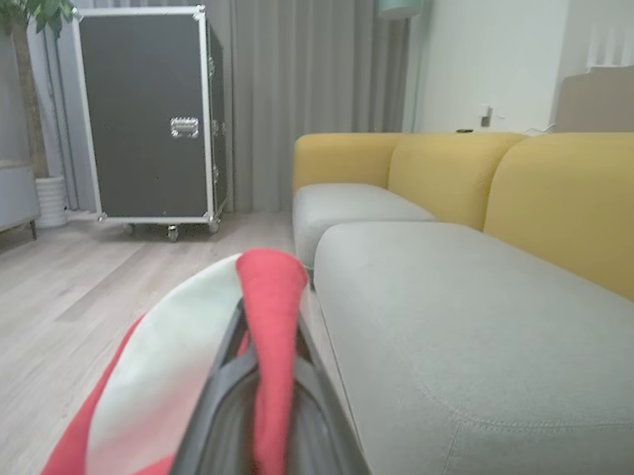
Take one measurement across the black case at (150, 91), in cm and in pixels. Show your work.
Physical span: about 116.5 cm
Endpoints: (145, 7), (158, 224)
Apparent span = sqrt((158 - 145)^2 + (224 - 7)^2) = 217 px
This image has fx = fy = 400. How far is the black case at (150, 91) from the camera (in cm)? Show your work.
Distance = focal length * physical span / apparent span = 400 * 116.5 / 217 = 214.7 cm
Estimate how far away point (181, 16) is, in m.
2.066
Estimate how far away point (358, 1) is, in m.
3.038
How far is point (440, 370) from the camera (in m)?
0.556
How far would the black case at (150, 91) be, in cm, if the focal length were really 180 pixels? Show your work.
Distance = focal length * physical span / apparent span = 180 * 116.5 / 217 = 96.6 cm
